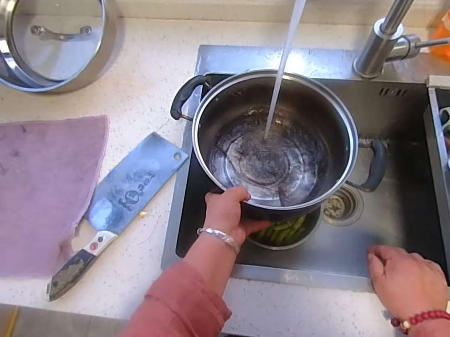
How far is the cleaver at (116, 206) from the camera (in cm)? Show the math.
Edge pixels: (180, 149), (46, 297)
True size ~ 32.6 cm
Size in the image = sqrt((180 - 46)**2 + (297 - 149)**2) = 200 px
Focal length ~ 300 px
Distance = focal length * true size / size in the image = 300 * 32.6 / 200 = 48.9 cm
